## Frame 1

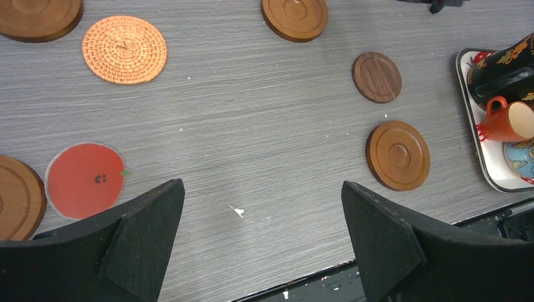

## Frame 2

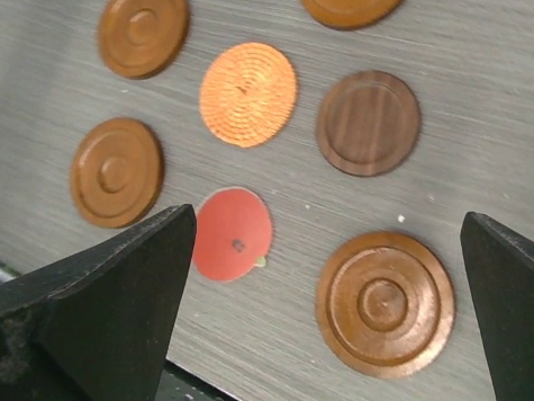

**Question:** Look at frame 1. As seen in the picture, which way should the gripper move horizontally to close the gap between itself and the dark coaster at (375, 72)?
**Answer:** right

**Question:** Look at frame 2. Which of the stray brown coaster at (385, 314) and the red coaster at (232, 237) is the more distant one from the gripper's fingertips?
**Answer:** the red coaster

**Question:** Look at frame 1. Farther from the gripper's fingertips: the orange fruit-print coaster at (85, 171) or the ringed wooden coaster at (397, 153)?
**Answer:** the ringed wooden coaster

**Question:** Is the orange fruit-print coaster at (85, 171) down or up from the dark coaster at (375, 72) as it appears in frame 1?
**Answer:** down

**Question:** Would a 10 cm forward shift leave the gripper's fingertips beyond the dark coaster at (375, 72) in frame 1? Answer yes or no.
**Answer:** no

